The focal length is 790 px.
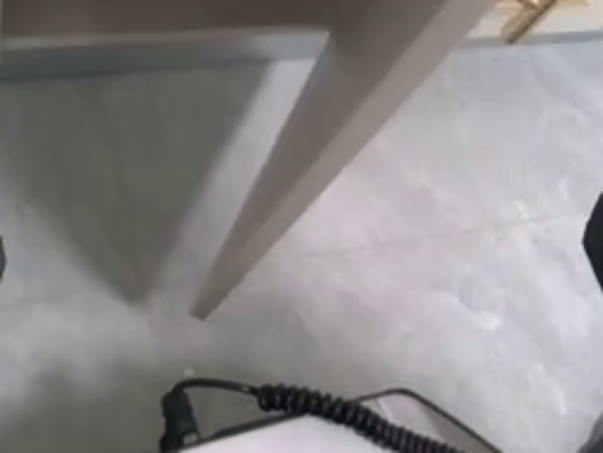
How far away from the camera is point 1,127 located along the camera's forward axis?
2.927ft

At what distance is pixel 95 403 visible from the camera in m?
0.807

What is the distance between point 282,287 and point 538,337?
35.4cm

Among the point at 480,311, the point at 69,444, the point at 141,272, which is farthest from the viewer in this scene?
the point at 480,311

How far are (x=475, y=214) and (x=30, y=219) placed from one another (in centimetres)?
58.4

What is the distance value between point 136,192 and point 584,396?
2.047 feet

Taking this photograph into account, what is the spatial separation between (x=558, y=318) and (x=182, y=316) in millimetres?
508

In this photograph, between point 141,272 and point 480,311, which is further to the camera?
point 480,311

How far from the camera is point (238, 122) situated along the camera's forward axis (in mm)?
1011

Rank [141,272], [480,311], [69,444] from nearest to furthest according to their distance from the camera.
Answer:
[69,444], [141,272], [480,311]

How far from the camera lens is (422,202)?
3.490ft

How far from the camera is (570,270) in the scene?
1.105m

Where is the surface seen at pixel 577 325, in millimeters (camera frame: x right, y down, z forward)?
(367, 133, 1069)

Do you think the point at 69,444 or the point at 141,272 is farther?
the point at 141,272

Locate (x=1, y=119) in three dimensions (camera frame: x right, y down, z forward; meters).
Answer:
(-0.347, -0.124, 0.895)

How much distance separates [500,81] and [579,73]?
15.6cm

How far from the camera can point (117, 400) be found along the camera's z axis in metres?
0.816

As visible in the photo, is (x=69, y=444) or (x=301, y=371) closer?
(x=69, y=444)

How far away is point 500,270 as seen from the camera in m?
1.064

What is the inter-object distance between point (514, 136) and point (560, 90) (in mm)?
138

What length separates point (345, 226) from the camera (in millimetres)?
1005

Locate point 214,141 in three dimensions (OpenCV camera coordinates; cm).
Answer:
(-10.8, -10.6, 98.9)

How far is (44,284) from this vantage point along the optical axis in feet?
2.756
